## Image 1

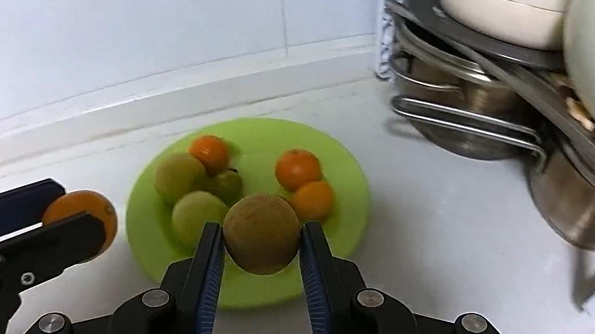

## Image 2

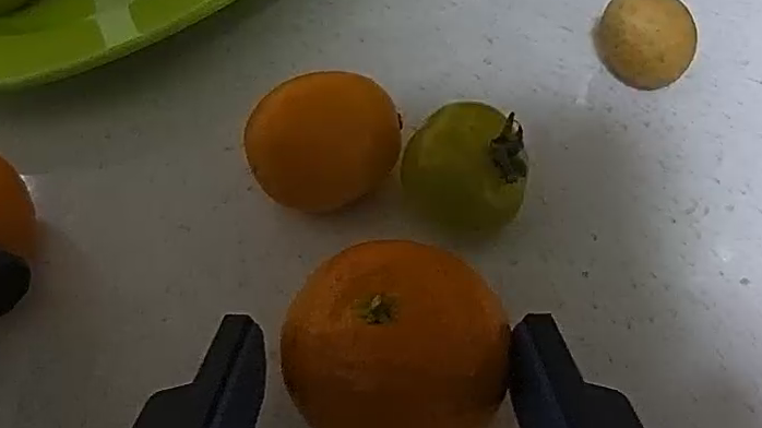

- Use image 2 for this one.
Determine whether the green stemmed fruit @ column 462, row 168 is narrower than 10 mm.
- no
